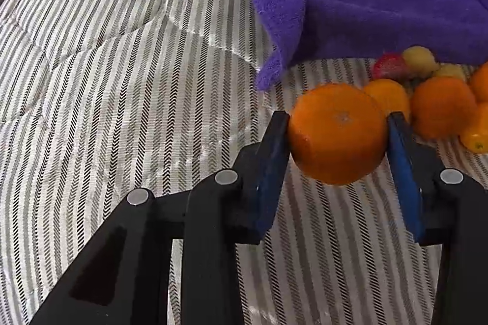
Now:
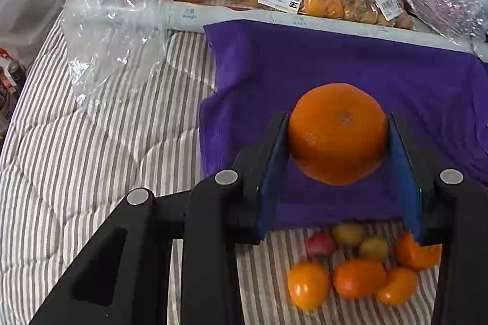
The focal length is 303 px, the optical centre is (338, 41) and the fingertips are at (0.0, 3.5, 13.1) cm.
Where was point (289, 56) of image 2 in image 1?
out of view
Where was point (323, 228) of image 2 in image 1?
[391, 52]
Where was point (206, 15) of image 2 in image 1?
out of view
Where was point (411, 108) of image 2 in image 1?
out of view
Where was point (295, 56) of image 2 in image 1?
out of view
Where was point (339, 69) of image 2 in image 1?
out of view
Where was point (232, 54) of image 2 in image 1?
out of view
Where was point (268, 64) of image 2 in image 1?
out of view
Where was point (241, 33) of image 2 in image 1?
out of view
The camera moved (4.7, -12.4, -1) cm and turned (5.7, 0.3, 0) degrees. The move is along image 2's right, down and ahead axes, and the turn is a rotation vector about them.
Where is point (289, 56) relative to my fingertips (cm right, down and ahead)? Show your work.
In image 1: out of view, so can't triangulate
Depth by eye ≈ 33.8 cm
Right of the camera = (x - centre x) × depth / focal length = (289 - 338) × 33.8 / 303 = -5.5 cm
Down from the camera = (y - centre y) × depth / focal length = (56 - 41) × 33.8 / 303 = 1.7 cm
From the fingertips = (right, down, depth) - fingertips = (-5.5, 1.7, 33.8) - (0.0, 3.5, 13.1) = (-5.5, -1.8, 20.7) cm
Would closing now pinch that exact spot? no
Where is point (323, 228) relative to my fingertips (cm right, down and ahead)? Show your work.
In image 1: (391, 52)
Lens distortion: too large to triangulate
Depth by eye ≈ 21.5 cm
Right of the camera ≈ -1.2 cm
Down from the camera ≈ 15.4 cm
From the fingertips = (right, down, depth) - fingertips = (-1.2, 15.4, 21.5) - (0.0, 3.5, 13.1) = (-1.2, 11.9, 8.4) cm
Would closing now pinch that exact spot? no
